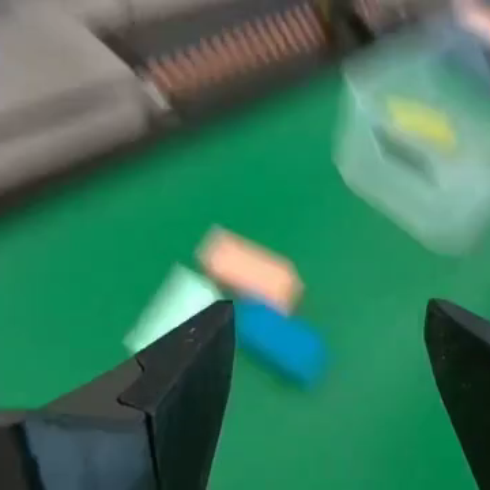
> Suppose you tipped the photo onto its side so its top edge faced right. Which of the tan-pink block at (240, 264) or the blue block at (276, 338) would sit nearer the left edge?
the blue block
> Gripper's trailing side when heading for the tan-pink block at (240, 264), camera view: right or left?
right
